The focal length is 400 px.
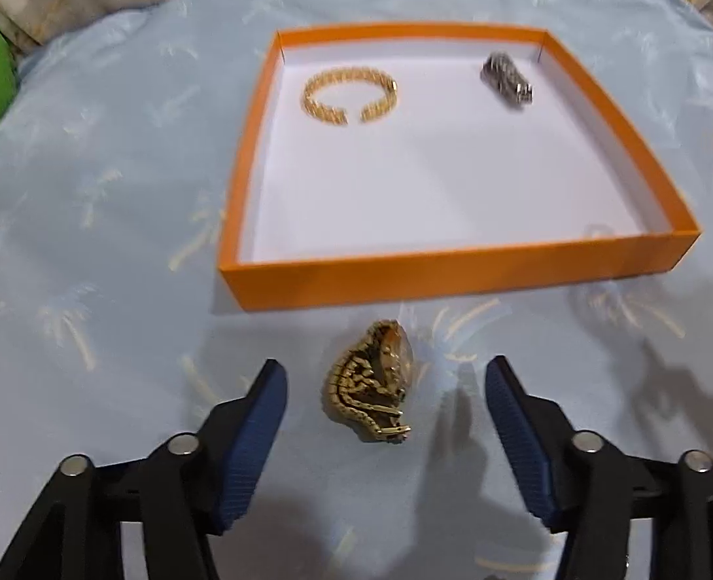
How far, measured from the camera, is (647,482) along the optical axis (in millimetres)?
62

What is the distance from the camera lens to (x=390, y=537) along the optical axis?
113 mm

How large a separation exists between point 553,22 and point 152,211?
35.6 centimetres

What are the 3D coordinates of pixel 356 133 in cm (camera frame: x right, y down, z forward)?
(-0.1, -8.8, 21.7)

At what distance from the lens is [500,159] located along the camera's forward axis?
20.2 cm

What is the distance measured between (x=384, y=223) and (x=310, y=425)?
0.315 feet

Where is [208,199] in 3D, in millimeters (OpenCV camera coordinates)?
(-78, -46, 196)

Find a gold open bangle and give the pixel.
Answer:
[348,95]

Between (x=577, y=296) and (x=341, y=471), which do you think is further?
(x=577, y=296)

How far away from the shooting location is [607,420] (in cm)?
12.6

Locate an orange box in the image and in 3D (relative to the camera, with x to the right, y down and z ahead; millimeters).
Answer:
(449, 272), at (33, -6, 143)

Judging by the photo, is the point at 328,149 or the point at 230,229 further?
the point at 328,149

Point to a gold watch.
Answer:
(373, 390)

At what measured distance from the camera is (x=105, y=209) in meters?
0.20

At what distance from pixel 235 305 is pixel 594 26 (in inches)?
15.32

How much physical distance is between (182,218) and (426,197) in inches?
4.88

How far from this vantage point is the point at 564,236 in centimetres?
17.3

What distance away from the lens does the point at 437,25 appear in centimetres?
23.8

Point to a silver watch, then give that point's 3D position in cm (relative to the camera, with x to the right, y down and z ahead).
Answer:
[507, 80], at (9.8, -13.6, 22.4)

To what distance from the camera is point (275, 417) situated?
104 mm

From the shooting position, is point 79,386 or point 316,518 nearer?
point 316,518
